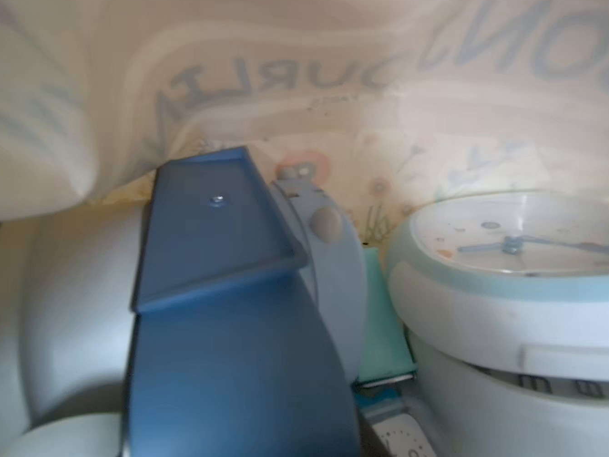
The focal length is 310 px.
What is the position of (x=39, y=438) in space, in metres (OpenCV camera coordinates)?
(-0.064, 0.048, 0.065)

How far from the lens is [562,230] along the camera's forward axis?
144mm

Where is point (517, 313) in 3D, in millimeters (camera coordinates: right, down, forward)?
(70, 26, 116)

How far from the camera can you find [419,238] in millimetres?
140

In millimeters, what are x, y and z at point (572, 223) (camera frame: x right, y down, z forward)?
(107, -2, 145)

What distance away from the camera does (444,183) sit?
0.156 m

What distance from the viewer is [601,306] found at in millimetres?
108

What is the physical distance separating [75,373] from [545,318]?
0.144 m

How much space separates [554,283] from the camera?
0.369 ft

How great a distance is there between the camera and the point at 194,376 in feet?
0.190

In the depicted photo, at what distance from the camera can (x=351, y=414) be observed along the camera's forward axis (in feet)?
0.206

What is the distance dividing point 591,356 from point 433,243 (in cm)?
5.4

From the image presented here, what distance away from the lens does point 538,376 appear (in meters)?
0.117

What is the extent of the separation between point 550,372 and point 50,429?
0.148 meters

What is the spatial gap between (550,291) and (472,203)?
5.4 cm

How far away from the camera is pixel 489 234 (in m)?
0.146
